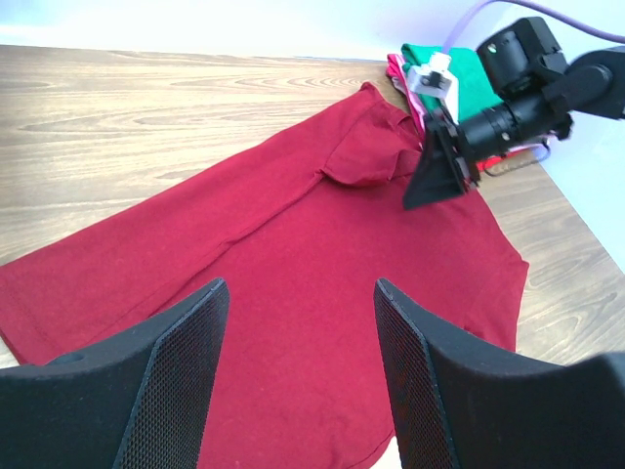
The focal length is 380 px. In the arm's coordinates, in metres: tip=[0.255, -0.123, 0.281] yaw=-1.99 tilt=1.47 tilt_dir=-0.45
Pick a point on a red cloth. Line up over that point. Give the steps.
Red cloth: at (300, 220)
Spot straight below the gripper: (215, 407)
Error right in the image ~ 0.076 m
Error up in the image ~ 0.232 m
Image right, in the arm's axes = (cos(yaw), sin(yaw)) = (cos(-1.99), sin(-1.99)) = (-0.407, -0.913)
Image up, in the arm's axes = (-sin(yaw), cos(yaw)) = (0.913, -0.407)
Move = error right * image right + error up * image up = 0.076 * (-0.407, -0.913) + 0.232 * (0.913, -0.407) = (0.181, -0.164) m
Goal = tip + move = (0.255, -0.123) + (0.181, -0.164) = (0.436, -0.287) m
Length of the move = sqrt(0.181**2 + (-0.164)**2) = 0.244 m
Already lined up (within 0.02 m)? 0.244 >= 0.02, so no
